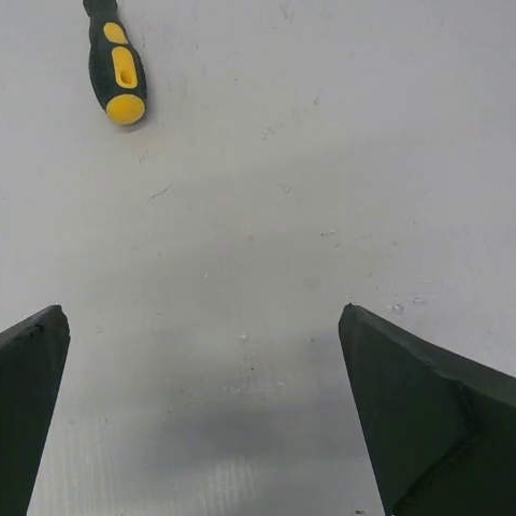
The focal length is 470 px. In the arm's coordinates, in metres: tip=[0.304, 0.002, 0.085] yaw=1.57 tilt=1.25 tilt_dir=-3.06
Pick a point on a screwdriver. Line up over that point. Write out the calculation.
Screwdriver: at (115, 61)
Going straight down, the gripper lands at: (243, 353)
Gap right in the image: about -0.059 m
Gap up in the image: about 0.152 m
Image right, in the arm's axes = (cos(yaw), sin(yaw)) = (cos(1.57), sin(1.57)) = (0.001, 1.000)
Image up, in the arm's axes = (-sin(yaw), cos(yaw)) = (-1.000, 0.001)
Move = gap right * image right + gap up * image up = -0.059 * (0.001, 1.000) + 0.152 * (-1.000, 0.001) = (-0.152, -0.059) m
Goal = tip + move = (0.304, 0.002) + (-0.152, -0.059) = (0.152, -0.057) m
Length of the move = sqrt((-0.152)^2 + (-0.059)^2) = 0.163 m
Already lined up (within 0.02 m)? 0.163 >= 0.02, so no
